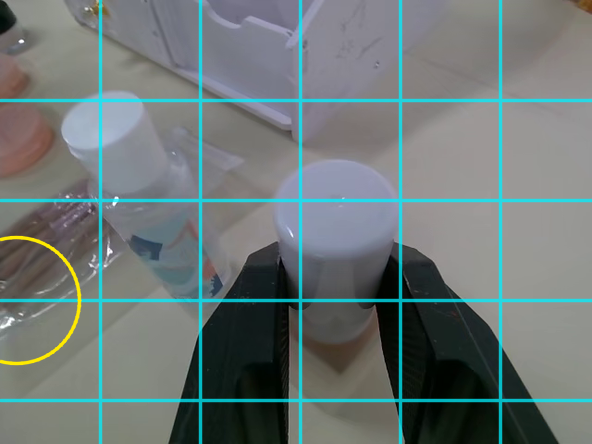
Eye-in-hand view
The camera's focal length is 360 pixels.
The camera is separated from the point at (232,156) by 225 millimeters.
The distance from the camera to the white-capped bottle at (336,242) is 71 millimeters.
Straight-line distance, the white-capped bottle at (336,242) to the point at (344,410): 99 millimeters.
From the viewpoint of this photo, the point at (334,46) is 202 millimeters away.
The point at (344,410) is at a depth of 141 millimeters.
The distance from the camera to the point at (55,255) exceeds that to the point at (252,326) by 122 millimeters.
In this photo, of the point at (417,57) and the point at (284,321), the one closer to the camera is the point at (284,321).
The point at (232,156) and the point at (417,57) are 165 millimeters apart.
